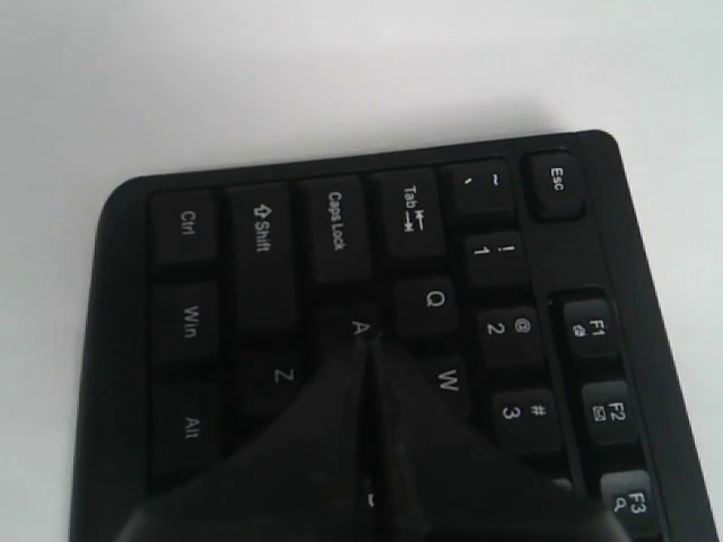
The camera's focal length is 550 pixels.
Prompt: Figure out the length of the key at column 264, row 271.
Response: 4 centimeters.

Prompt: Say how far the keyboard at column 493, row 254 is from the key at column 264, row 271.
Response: 6 centimeters.

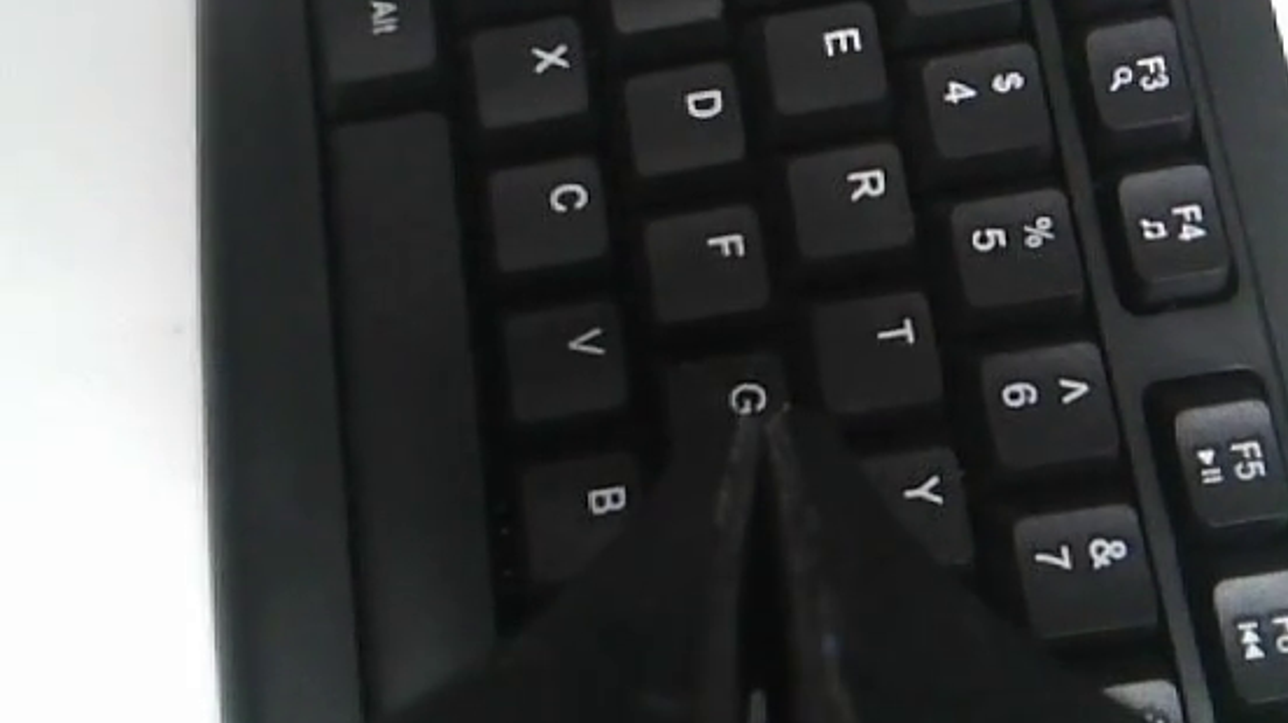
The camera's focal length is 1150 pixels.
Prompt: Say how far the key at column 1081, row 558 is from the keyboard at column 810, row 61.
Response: 7 centimeters.

